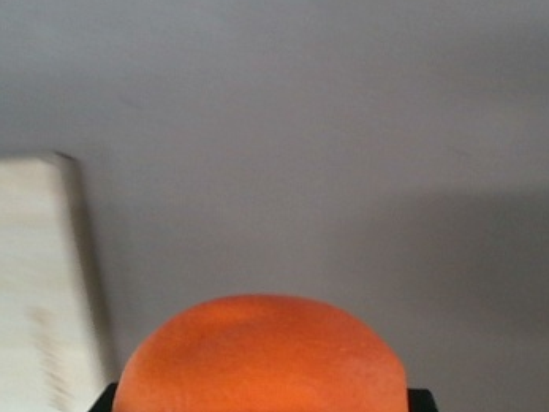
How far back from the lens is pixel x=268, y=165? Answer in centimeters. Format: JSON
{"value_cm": 31.2}
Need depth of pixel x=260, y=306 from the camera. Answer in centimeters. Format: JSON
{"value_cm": 15.0}
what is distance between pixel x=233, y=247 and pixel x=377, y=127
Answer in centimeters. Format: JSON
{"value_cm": 10.0}
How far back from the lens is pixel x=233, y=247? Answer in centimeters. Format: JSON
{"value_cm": 33.0}
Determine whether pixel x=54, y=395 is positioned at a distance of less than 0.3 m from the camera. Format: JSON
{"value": false}
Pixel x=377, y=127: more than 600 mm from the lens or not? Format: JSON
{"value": false}
